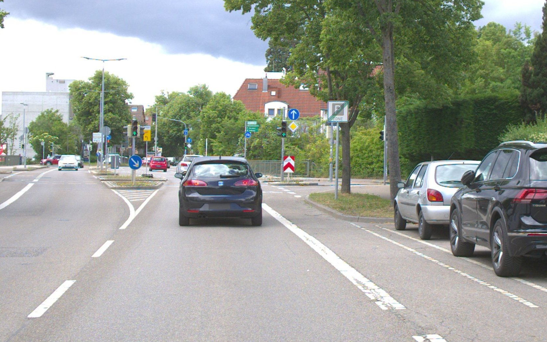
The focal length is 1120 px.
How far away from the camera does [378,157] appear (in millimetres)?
66362

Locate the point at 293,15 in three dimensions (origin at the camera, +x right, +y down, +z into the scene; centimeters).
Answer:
(58, -440, 3206)

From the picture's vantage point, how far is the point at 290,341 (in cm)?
925

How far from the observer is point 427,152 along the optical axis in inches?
1491

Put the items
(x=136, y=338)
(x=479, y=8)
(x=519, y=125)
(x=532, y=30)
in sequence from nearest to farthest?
(x=136, y=338) < (x=479, y=8) < (x=519, y=125) < (x=532, y=30)

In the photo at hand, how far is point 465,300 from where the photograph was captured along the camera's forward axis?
11.8 metres

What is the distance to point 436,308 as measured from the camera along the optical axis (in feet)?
37.0

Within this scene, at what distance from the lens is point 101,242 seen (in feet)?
62.7

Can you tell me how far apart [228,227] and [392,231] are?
11.2 feet

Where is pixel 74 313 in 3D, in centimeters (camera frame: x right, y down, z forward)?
(-192, 137, 1080)

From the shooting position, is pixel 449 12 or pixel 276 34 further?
pixel 276 34

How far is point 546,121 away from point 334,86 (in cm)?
685

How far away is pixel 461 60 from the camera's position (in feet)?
88.2

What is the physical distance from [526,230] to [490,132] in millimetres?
19201

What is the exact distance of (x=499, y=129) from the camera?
3186 cm

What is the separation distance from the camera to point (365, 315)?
1076 cm

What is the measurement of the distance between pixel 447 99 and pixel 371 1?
8210 millimetres

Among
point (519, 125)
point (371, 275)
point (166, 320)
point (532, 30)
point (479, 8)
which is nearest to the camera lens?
point (166, 320)

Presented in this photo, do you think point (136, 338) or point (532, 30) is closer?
point (136, 338)

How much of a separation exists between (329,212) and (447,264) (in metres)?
13.2

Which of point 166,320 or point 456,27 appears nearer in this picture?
point 166,320

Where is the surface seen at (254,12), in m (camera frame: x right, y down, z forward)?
(-0.53, -4.44, 31.77)

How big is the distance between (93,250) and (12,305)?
6.31m
